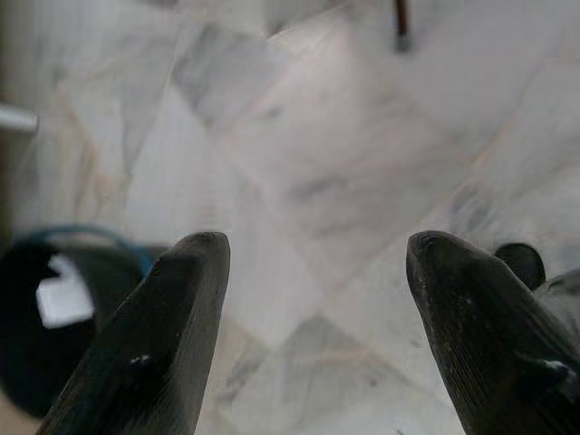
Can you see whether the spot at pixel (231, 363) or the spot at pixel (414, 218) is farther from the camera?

the spot at pixel (231, 363)

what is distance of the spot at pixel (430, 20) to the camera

59.5cm

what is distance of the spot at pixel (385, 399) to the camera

63.3cm

